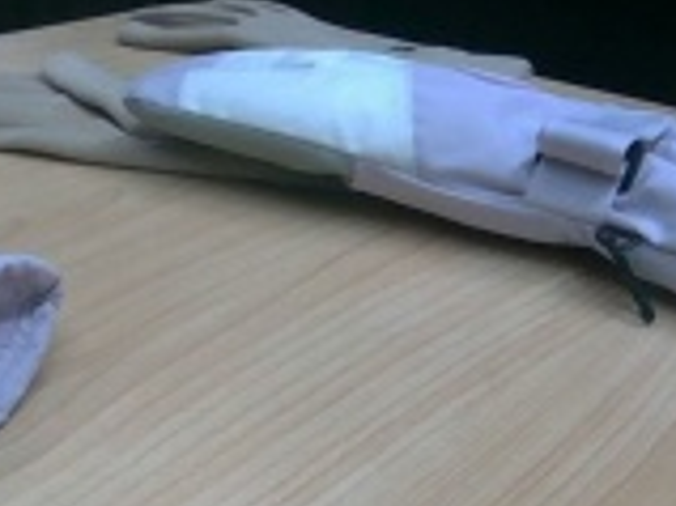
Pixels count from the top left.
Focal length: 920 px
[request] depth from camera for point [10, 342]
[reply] Approx. 21.9 cm
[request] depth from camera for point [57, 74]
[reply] Approx. 40.0 cm
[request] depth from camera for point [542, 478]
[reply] Approx. 21.1 cm
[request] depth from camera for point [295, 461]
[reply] Approx. 20.9 cm
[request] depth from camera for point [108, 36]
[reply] Approx. 57.7 cm
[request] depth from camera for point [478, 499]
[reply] Approx. 20.3 cm
